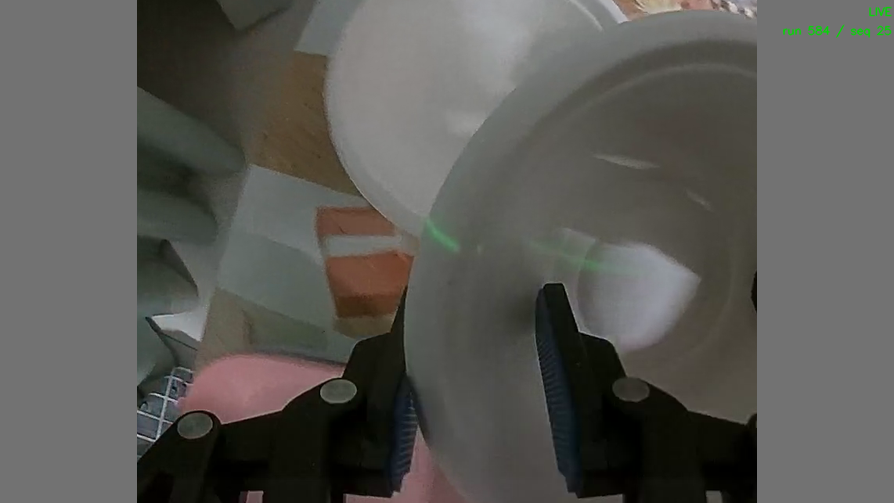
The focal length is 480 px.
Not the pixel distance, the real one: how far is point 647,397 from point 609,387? 0.8 cm
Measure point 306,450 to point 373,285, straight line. 15.4 cm
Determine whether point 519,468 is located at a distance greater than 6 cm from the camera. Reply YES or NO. YES
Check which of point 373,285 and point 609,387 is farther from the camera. point 373,285
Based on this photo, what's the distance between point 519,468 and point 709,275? 9.9 cm
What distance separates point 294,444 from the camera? 6.9 cm
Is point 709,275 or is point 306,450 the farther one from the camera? point 709,275
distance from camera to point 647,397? 7.5 cm
